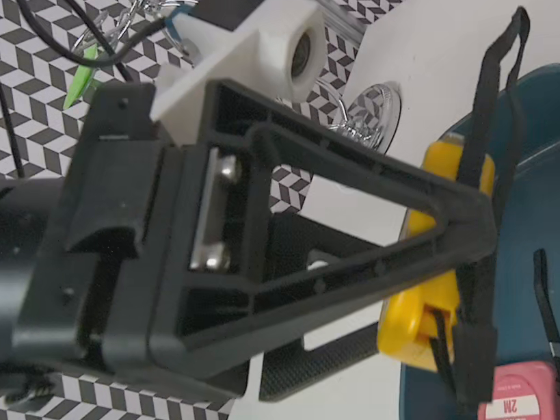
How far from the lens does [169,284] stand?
0.372 ft

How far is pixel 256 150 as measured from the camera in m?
0.128

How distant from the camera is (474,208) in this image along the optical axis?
13.2 cm

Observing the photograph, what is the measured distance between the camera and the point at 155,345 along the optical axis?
0.362 feet

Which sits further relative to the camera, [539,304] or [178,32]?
[539,304]

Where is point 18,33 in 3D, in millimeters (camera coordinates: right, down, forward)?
(-337, -219, 646)

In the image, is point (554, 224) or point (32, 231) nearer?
point (32, 231)

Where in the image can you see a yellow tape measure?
[407,323]

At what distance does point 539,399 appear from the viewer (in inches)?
9.97

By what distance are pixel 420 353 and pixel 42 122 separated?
641mm

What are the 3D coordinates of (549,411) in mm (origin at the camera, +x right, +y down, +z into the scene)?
(152, 105, 247)

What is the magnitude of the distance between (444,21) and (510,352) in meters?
0.408

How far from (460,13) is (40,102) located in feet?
1.845

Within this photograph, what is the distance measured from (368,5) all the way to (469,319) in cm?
70.6

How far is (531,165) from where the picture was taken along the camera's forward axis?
0.329m

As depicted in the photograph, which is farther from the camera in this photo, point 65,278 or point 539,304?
point 539,304

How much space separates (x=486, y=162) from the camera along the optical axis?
0.159 metres

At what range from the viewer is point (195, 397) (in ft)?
0.470
